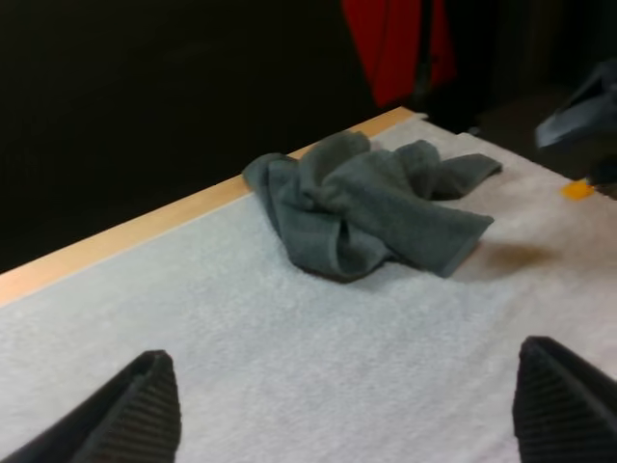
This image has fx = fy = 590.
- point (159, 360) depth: 95mm
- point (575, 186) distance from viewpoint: 734mm
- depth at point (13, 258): 1070mm
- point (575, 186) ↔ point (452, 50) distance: 822mm
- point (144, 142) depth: 1148mm
